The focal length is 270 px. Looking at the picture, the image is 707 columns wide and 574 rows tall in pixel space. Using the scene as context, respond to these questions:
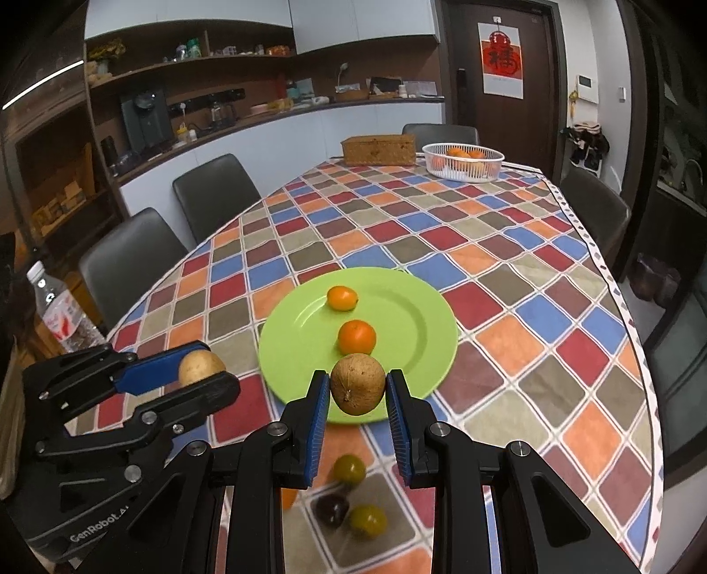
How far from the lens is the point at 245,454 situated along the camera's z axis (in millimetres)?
63

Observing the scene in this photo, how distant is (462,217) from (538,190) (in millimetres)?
374

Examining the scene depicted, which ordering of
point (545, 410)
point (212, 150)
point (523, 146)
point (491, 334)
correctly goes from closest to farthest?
point (545, 410) < point (491, 334) < point (212, 150) < point (523, 146)

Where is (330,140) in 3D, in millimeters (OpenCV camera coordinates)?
(-211, -1265, 1827)

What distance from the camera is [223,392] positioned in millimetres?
110

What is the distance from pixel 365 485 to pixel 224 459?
0.557ft

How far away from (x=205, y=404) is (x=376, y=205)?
569 millimetres

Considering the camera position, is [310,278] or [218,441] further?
[310,278]

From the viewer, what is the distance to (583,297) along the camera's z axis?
0.307 meters

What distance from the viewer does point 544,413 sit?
0.207 meters

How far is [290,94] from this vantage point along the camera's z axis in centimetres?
178.3

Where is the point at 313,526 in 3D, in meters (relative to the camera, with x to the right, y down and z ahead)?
(-0.036, 0.180, 0.165)

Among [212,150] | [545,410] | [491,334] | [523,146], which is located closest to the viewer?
[545,410]

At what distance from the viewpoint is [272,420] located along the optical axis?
0.798 ft

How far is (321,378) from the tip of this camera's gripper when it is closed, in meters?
0.025

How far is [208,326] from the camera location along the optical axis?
1.166 ft

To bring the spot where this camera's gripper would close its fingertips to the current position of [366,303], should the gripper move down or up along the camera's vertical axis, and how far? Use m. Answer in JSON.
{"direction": "up", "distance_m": 0.038}

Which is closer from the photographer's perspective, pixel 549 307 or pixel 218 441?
pixel 218 441

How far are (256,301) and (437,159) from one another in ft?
2.164

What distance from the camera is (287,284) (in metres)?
0.403

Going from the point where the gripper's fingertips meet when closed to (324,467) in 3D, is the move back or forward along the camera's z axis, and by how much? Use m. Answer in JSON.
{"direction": "forward", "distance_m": 0.075}

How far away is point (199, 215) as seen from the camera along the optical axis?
0.932m

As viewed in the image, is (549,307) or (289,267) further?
(289,267)

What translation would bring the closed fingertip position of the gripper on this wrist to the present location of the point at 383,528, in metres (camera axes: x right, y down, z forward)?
(0.017, 0.126, 0.018)

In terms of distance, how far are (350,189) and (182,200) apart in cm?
70.4

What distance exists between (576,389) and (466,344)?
145 millimetres

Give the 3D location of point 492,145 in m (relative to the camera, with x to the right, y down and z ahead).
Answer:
(1.117, -1.322, 1.784)
